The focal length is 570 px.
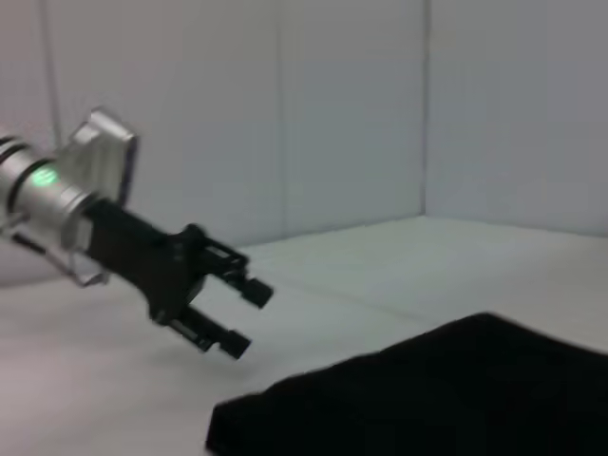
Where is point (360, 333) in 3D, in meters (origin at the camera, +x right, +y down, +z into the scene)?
(0.052, 0.108, 0.594)

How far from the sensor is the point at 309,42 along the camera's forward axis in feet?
3.474

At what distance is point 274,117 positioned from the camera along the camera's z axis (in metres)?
1.035

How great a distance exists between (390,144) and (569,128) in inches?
13.90

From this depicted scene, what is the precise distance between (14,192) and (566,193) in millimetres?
958

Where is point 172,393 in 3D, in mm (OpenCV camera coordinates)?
(-111, 133, 469)

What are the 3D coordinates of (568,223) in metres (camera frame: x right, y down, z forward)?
(0.493, -0.011, 1.109)

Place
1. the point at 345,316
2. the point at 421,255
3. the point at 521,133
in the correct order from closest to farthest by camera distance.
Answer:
the point at 345,316 → the point at 421,255 → the point at 521,133

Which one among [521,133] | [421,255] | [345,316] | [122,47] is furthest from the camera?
[521,133]

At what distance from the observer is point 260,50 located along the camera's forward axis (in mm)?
991

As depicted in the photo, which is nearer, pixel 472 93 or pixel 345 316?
pixel 345 316

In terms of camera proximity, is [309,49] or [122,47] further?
[309,49]

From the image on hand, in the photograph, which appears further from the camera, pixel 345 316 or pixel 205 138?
pixel 205 138

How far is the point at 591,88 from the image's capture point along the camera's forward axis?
103.9 cm

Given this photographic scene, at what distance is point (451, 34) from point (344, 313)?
793 mm

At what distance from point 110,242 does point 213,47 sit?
553 millimetres

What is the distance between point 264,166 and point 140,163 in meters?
0.238

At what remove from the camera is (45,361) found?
1.802ft

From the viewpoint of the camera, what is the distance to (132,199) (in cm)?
88.2

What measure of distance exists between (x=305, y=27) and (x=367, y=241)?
1.343 ft

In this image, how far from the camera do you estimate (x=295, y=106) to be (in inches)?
41.89

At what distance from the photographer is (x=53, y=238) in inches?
19.01

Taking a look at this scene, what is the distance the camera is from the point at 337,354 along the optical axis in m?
0.540
